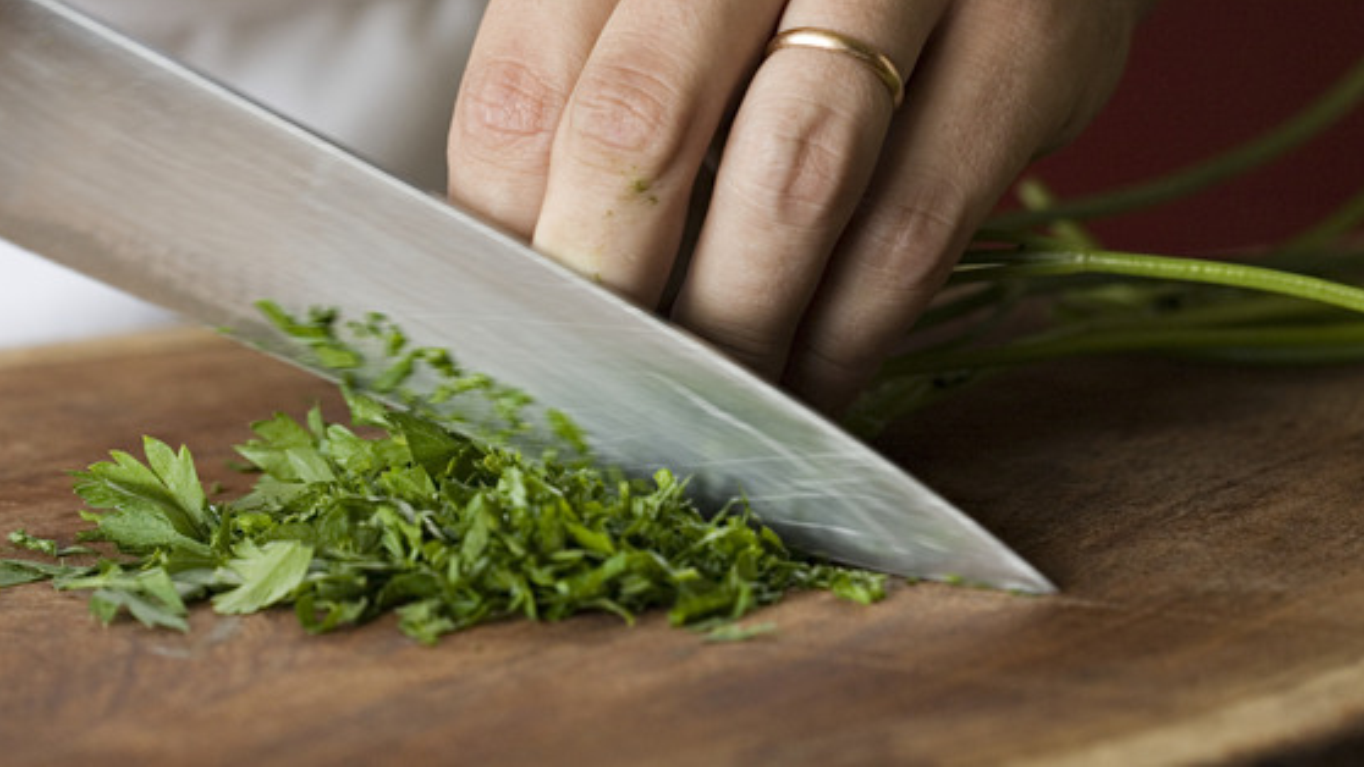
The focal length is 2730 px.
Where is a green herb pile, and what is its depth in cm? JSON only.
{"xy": [402, 526], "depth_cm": 40.8}
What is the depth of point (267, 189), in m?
0.44
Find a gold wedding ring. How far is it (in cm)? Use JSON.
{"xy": [849, 50], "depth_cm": 42.0}
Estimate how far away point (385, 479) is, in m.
0.42
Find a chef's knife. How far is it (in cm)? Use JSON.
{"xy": [350, 250], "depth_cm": 44.0}
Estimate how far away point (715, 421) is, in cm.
41.9
